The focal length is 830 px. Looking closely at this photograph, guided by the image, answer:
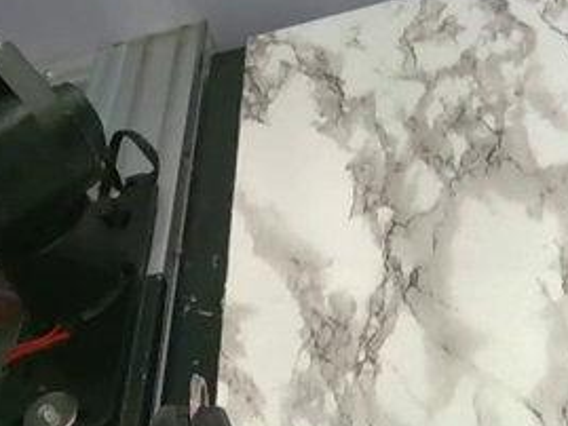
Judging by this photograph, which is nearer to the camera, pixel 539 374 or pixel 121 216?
pixel 539 374

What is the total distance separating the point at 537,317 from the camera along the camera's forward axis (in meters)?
0.384

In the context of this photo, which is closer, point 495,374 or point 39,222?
point 495,374

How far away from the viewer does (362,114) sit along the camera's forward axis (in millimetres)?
537

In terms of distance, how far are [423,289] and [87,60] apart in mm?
406

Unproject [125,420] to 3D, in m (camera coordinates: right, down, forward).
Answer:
(-0.079, 0.103, 0.400)

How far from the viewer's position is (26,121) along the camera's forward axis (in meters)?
0.373

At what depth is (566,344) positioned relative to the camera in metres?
0.369

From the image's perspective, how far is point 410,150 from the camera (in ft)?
1.635

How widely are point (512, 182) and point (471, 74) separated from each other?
0.107m

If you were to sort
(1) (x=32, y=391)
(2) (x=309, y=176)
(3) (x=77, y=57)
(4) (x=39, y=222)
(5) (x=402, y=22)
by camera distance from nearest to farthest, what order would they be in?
(4) (x=39, y=222), (1) (x=32, y=391), (2) (x=309, y=176), (5) (x=402, y=22), (3) (x=77, y=57)

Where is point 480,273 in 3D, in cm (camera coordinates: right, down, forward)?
(9.6, 3.0, 41.3)

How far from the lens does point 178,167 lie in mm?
554

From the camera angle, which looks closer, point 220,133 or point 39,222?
point 39,222

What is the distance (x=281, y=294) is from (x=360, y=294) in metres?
0.042

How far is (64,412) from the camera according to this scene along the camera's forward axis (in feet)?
1.328

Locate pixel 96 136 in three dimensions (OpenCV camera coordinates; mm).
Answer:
(-91, -36, 401)

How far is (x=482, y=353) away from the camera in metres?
0.377

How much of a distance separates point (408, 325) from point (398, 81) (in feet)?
0.676

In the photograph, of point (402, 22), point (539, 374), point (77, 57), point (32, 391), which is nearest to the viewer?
point (539, 374)

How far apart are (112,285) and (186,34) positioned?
293 millimetres

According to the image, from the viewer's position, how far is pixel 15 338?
0.459m

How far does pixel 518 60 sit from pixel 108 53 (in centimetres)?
33.5
